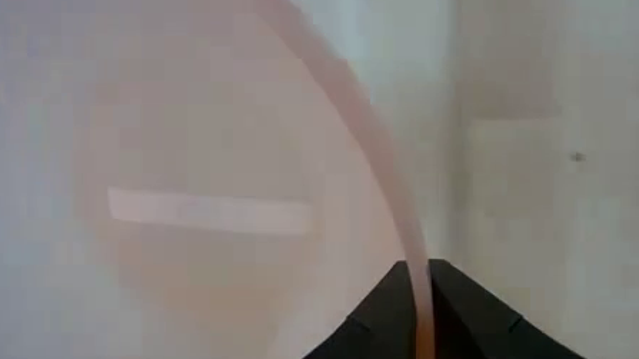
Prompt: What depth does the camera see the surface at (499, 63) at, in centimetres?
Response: Approx. 19.9 centimetres

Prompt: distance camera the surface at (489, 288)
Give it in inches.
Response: Approx. 8.4 inches

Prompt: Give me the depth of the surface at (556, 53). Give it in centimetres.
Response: Approx. 19.3 centimetres

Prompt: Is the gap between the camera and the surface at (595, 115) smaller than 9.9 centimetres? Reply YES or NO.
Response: NO

